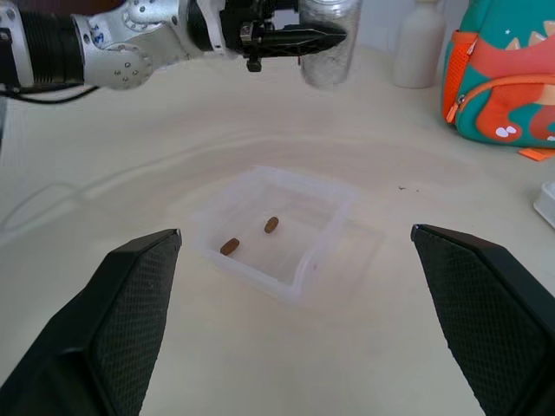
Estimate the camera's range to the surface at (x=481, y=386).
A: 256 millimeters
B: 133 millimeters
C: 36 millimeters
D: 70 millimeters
D
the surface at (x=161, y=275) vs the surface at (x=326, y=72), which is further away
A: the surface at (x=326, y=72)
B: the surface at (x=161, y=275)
A
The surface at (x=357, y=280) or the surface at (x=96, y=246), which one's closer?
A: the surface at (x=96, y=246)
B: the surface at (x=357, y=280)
B
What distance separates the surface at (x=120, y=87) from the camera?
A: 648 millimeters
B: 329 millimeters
B
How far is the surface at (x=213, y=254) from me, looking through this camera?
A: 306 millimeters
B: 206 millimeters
A
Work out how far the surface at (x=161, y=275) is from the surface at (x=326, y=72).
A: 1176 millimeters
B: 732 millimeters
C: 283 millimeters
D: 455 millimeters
C
